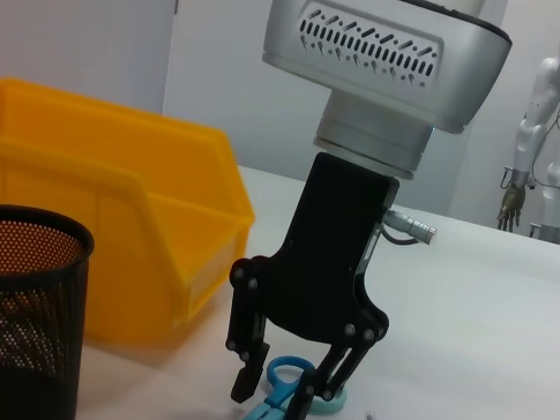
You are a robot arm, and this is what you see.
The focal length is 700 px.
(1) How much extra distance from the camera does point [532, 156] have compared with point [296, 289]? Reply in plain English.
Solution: Around 182.3 cm, I think.
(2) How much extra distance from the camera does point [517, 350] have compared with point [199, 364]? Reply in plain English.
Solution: Around 9.2 cm, I think.
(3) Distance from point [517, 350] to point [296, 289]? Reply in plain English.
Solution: Best guess: 27.1 cm.
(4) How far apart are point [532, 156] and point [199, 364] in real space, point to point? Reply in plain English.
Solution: About 192.8 cm.
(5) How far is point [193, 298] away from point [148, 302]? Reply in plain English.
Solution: Just about 2.9 cm.
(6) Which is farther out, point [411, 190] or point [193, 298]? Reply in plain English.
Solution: The farther one is point [411, 190].
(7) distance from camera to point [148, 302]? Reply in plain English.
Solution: It's about 42.6 cm away.
